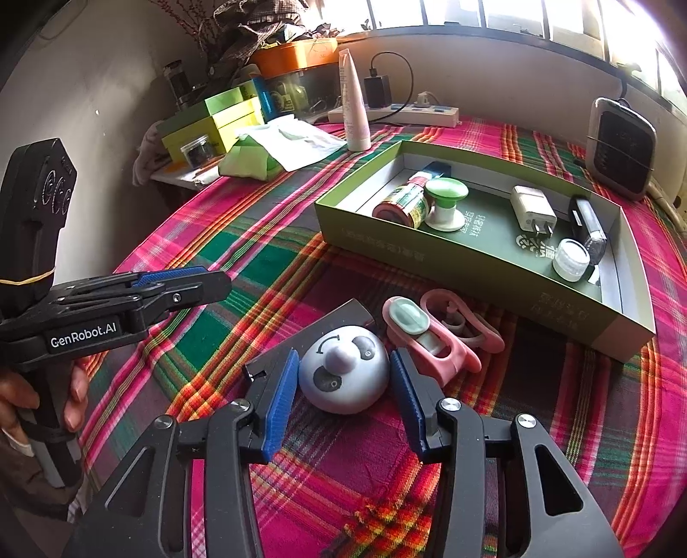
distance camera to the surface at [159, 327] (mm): 179
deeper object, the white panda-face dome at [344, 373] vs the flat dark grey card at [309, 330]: flat dark grey card
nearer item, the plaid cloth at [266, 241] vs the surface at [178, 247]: plaid cloth at [266, 241]
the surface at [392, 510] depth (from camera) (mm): 83
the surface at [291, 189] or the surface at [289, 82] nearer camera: surface at [291, 189]
